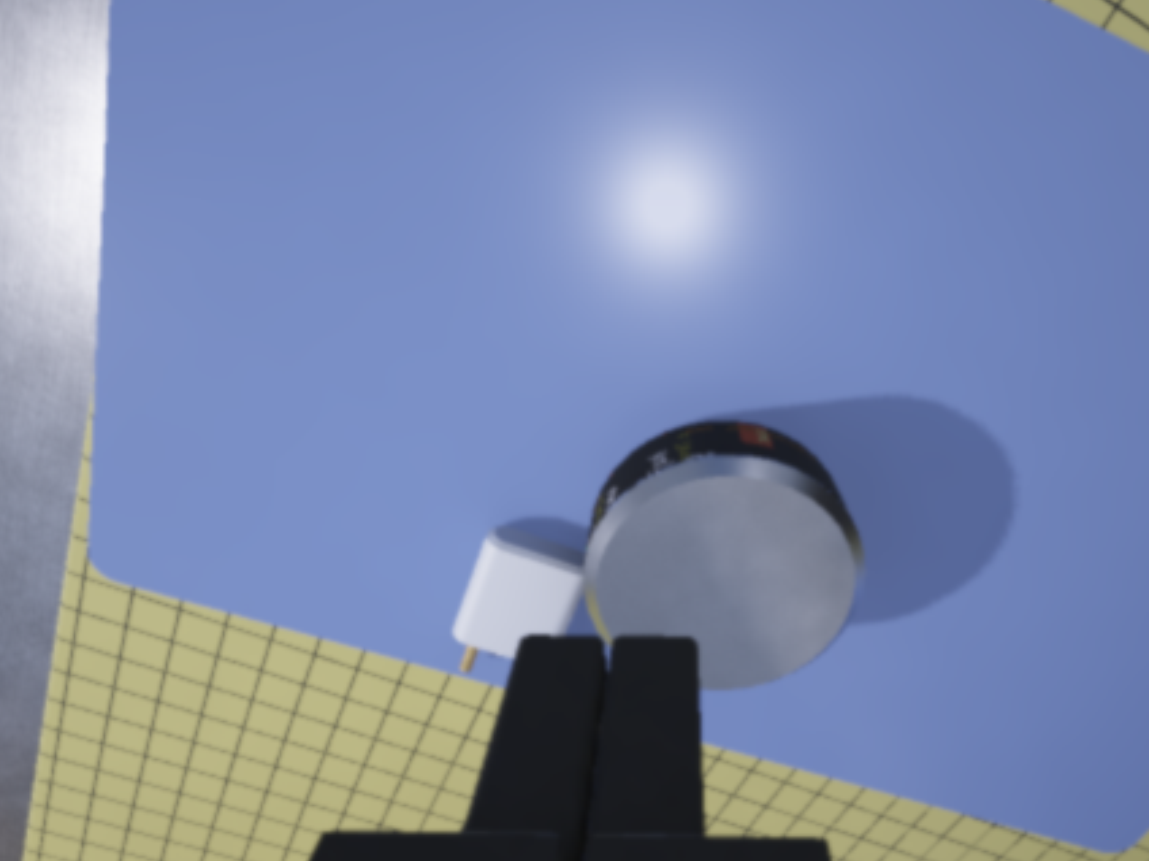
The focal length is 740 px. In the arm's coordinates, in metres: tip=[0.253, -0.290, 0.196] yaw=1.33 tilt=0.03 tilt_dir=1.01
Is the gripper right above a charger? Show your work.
Charger: at (518, 591)
Where the gripper would land: (631, 383)
Error right in the image ~ -0.038 m
Error up in the image ~ -0.068 m
Image right, in the arm's axes = (cos(yaw), sin(yaw)) = (cos(1.33), sin(1.33)) = (0.238, 0.971)
Image up, in the arm's axes = (-sin(yaw), cos(yaw)) = (-0.971, 0.238)
Move = error right * image right + error up * image up = -0.038 * (0.238, 0.971) + (-0.068) * (-0.971, 0.238) = (0.057, -0.053) m
Target = tip + move = (0.253, -0.290) + (0.057, -0.053) = (0.310, -0.343) m
Distance to move = sqrt(0.057**2 + (-0.053)**2) = 0.078 m
Lined up (within 0.02 m)? 0.078 >= 0.02, so no
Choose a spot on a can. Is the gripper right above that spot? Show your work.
Can: at (724, 550)
Where the gripper would land: (631, 383)
Error right in the image ~ 0.027 m
Error up in the image ~ -0.039 m
Image right, in the arm's axes = (cos(yaw), sin(yaw)) = (cos(1.33), sin(1.33)) = (0.238, 0.971)
Image up, in the arm's axes = (-sin(yaw), cos(yaw)) = (-0.971, 0.238)
Move = error right * image right + error up * image up = 0.027 * (0.238, 0.971) + (-0.039) * (-0.971, 0.238) = (0.044, 0.017) m
Target = tip + move = (0.253, -0.290) + (0.044, 0.017) = (0.297, -0.273) m
Distance to move = sqrt(0.044**2 + 0.017**2) = 0.047 m
Lined up (within 0.02 m)? 0.047 >= 0.02, so no
